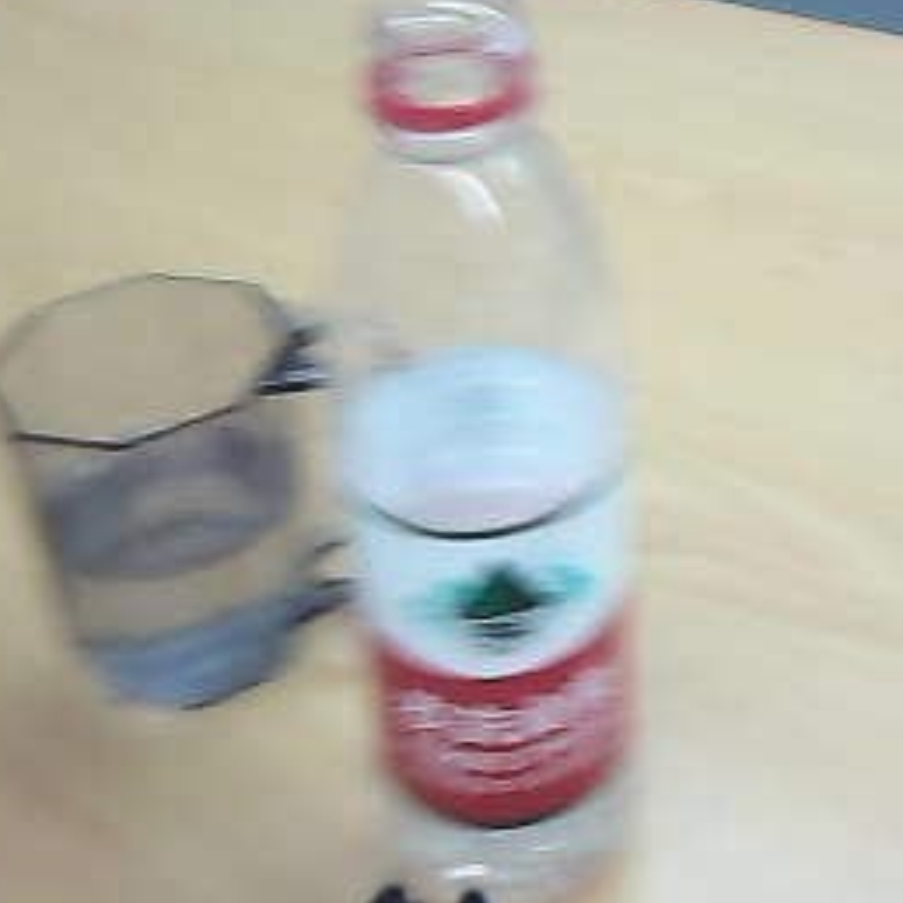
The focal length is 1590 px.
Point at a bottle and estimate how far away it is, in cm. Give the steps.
Position in the image: (477, 355)
Edge pixels: (337, 450), (623, 441)
Size in the image = sqrt((623 - 337)**2 + (450 - 441)**2) = 286 px
Real size ~ 5.9 cm
Depth = focal length * real size / size in the image = 1590 * 5.9 / 286 = 32.8 cm
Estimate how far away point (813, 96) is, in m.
0.755
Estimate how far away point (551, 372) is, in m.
0.313
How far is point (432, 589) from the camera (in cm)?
32.7
